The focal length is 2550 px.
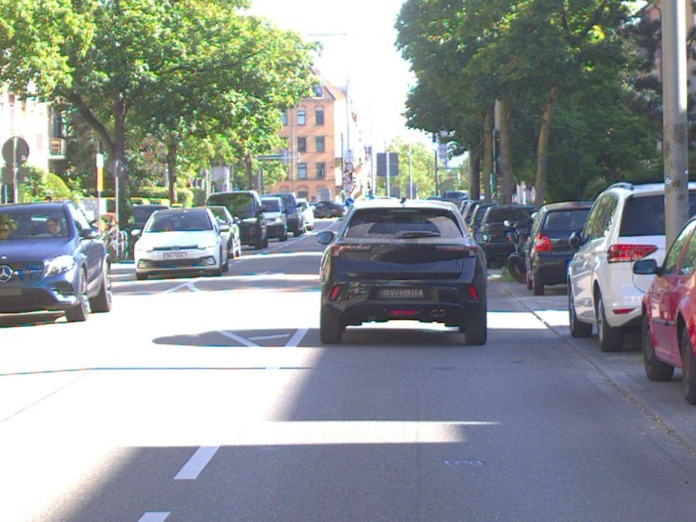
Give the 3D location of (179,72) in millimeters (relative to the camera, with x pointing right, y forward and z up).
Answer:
(-4824, 73105, 5345)

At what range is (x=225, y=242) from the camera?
174 feet

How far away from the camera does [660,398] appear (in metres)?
19.8

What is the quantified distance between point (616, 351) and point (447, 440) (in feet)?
32.0

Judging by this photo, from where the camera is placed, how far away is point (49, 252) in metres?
33.6

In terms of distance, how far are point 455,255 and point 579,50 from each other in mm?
21459

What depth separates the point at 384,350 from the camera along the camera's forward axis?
2632 centimetres

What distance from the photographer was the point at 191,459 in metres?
15.3

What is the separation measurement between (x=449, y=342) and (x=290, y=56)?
48796mm

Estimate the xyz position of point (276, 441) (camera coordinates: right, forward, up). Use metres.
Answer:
(-0.46, 16.48, -1.15)

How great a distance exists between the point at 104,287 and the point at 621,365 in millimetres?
11701

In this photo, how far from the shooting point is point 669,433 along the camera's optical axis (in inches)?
673

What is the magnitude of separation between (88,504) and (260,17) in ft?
203

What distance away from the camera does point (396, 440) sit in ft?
54.1

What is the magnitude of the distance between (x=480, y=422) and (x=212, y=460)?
2.98 meters

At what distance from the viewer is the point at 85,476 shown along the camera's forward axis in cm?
1429

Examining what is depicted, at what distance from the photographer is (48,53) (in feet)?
173

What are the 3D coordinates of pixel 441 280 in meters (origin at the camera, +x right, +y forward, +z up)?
(0.96, 25.97, -0.19)
